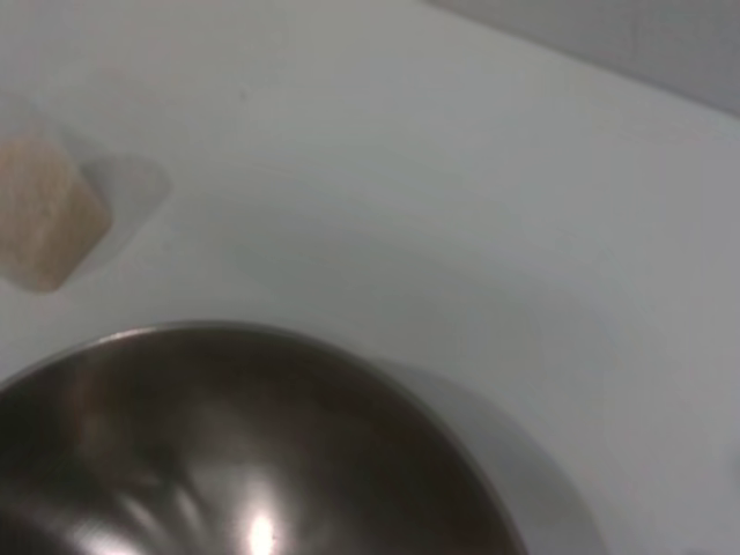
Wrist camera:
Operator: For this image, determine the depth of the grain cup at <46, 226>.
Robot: 333mm
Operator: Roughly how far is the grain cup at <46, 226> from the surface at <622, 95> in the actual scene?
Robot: 298mm
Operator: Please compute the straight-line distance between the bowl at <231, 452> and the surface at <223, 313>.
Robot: 75mm
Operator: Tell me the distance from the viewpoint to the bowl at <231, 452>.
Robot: 294mm
